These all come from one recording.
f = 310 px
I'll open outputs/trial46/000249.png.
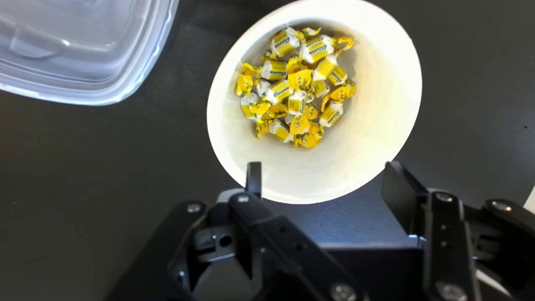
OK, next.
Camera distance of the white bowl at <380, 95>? 26.1 centimetres
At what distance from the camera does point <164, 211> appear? 33.9 centimetres
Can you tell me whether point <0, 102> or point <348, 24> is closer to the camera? point <348, 24>
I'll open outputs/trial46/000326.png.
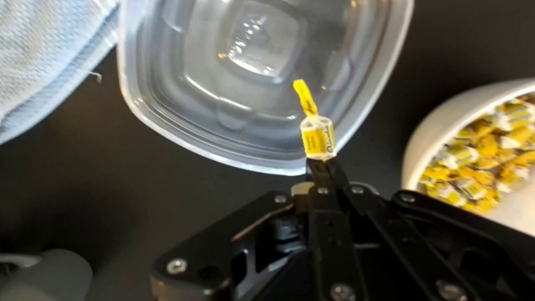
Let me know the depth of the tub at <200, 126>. 26.0 centimetres
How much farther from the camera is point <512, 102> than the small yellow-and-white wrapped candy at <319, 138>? 5.8 centimetres
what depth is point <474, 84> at 25.5 centimetres
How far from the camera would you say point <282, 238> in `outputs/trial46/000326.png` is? 12.3 centimetres
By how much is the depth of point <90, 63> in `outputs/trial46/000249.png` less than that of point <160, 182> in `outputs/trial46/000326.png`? 5.4 centimetres
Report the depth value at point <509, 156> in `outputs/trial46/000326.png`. 25.3 centimetres
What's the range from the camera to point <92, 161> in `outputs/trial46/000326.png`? 29.7 centimetres
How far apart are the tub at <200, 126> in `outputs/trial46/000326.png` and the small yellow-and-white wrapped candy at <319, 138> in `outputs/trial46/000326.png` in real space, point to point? 12.9 centimetres
